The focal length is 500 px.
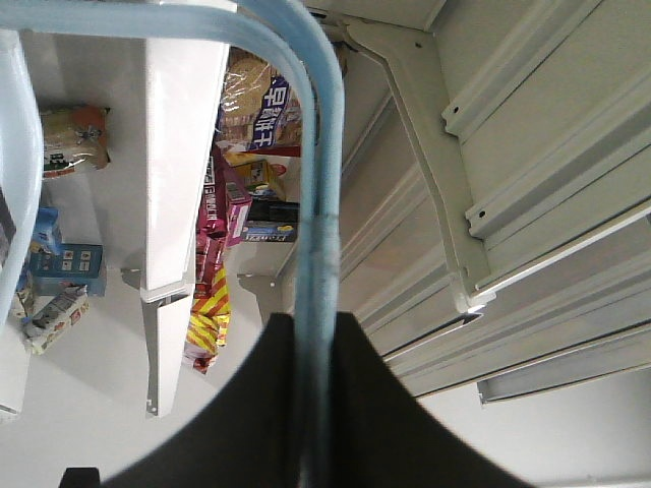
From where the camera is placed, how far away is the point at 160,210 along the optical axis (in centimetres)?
29.9

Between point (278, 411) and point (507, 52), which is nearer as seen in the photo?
point (278, 411)

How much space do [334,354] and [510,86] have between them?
16.81 inches

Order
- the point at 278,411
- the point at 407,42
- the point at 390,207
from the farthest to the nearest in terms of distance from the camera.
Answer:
1. the point at 390,207
2. the point at 407,42
3. the point at 278,411

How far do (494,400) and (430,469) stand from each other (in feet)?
4.636

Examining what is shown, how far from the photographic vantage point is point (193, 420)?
0.073 metres

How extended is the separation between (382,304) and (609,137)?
0.417 m

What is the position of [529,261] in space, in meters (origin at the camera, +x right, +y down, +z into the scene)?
(0.176, 0.033, 0.416)

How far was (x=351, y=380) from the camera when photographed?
0.291 feet

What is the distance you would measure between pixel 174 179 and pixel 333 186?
0.614 ft

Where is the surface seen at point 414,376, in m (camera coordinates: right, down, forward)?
(0.232, 0.369, 1.195)

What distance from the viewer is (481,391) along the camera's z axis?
1352 mm

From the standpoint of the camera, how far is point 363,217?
813 mm

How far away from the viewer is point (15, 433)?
1203 millimetres

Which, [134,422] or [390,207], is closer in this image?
[390,207]

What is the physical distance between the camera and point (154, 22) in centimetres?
14.9

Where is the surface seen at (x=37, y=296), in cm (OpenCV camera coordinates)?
(-62.3, 16.6, 112.1)

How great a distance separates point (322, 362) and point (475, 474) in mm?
45

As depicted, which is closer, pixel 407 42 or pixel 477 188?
pixel 477 188

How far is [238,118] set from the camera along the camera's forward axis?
61.6 cm

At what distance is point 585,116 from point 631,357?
0.757 metres

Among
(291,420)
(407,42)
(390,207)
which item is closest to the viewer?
(291,420)

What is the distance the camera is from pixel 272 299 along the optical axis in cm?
133.1
